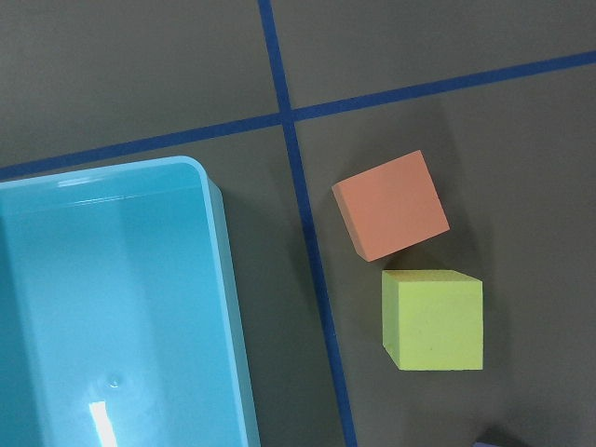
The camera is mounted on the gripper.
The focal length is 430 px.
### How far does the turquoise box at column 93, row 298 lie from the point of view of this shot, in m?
Roughly 0.365 m

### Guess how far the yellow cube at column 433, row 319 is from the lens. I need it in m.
Roughly 0.312 m

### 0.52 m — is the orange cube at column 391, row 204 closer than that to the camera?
Yes

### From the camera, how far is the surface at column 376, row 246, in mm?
Roughly 307 mm

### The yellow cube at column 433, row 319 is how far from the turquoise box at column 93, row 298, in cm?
Roughly 27.6 cm

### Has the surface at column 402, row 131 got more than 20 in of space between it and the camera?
No

